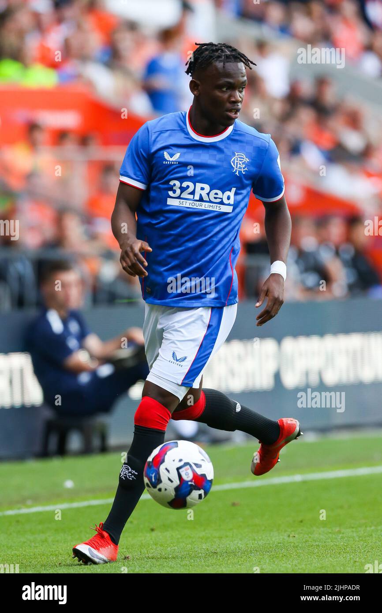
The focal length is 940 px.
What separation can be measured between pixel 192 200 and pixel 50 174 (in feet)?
23.0

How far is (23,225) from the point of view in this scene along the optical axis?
1098 centimetres

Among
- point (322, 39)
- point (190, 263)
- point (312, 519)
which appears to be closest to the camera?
point (190, 263)

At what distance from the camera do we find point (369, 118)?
19.6 metres

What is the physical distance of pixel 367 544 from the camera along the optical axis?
17.0 ft

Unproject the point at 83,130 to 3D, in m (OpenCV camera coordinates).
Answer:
(-1.55, -2.53, 13.53)

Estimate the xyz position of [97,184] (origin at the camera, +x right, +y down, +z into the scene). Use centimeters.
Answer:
(-124, -162, 1248)

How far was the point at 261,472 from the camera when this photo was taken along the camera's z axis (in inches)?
234

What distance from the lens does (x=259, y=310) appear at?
1151 cm

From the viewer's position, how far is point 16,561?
16.5 ft

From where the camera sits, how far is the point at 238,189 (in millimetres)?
5242

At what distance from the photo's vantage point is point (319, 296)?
12.5 metres

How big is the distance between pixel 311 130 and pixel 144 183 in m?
13.1

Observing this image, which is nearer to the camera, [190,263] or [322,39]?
[190,263]

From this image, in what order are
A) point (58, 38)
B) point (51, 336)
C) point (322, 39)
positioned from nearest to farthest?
point (51, 336), point (58, 38), point (322, 39)

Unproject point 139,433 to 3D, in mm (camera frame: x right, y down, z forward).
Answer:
(-274, 672, 4977)

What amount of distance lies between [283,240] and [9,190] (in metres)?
6.13

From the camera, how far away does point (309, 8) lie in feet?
67.1

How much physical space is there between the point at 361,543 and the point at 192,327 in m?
1.54

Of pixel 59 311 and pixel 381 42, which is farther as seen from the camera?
pixel 381 42

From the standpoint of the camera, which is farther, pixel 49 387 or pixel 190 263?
pixel 49 387

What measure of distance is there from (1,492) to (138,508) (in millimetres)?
1445
